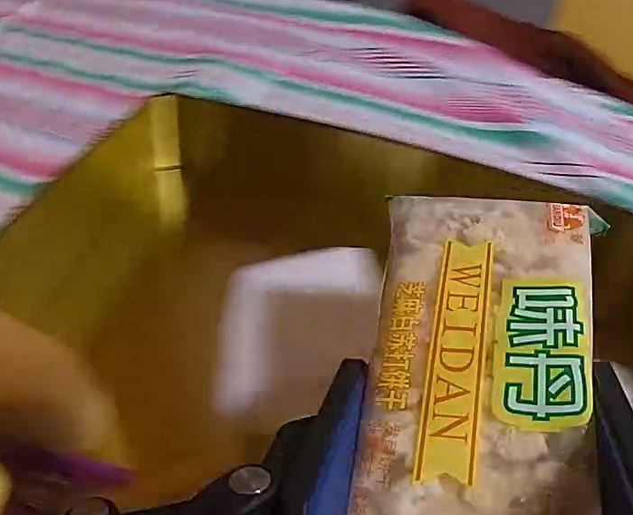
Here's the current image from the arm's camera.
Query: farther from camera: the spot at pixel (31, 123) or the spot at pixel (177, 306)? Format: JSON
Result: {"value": "spot at pixel (31, 123)"}
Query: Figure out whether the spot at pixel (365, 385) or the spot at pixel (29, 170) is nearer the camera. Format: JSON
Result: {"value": "spot at pixel (365, 385)"}
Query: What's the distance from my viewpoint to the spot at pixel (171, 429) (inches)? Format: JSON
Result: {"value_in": 8.3}
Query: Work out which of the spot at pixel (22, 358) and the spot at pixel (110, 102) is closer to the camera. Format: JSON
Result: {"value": "spot at pixel (22, 358)"}
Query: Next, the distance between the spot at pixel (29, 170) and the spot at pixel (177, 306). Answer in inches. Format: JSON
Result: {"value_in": 5.7}
